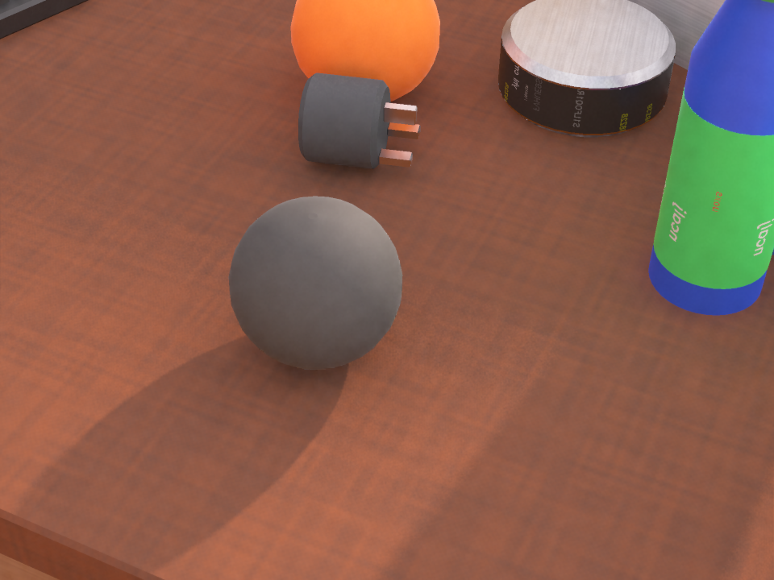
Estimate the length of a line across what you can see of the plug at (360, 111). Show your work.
True size: about 4.0 cm
Endpoints: (354, 166), (364, 78)
Size in the image = sqrt((364 - 354)^2 + (166 - 78)^2) = 89 px
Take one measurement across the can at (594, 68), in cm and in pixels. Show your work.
True size: about 8.3 cm
Endpoints: (499, 68), (672, 68)
Size in the image = 672 - 499 = 173 px
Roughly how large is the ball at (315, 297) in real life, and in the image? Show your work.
True size: about 6.5 cm
Endpoints: (315, 196), (315, 369)
Size in the image = 369 - 196 = 173 px
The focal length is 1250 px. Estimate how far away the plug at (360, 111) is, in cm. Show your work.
Distance from the camera = focal length * true size / size in the image = 1250 * 4.0 / 89 = 56.2 cm
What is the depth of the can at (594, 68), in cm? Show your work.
Distance from the camera = focal length * true size / size in the image = 1250 * 8.3 / 173 = 60.0 cm
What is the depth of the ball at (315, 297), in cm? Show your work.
Distance from the camera = focal length * true size / size in the image = 1250 * 6.5 / 173 = 47.0 cm
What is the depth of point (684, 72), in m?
0.651
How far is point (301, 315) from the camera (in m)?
0.452
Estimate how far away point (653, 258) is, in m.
0.528
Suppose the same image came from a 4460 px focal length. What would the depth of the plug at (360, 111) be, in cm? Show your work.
Distance from the camera = focal length * true size / size in the image = 4460 * 4.0 / 89 = 200.4 cm
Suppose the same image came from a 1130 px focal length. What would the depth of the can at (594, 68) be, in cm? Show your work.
Distance from the camera = focal length * true size / size in the image = 1130 * 8.3 / 173 = 54.2 cm
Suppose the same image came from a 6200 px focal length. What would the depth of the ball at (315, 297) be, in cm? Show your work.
Distance from the camera = focal length * true size / size in the image = 6200 * 6.5 / 173 = 232.9 cm
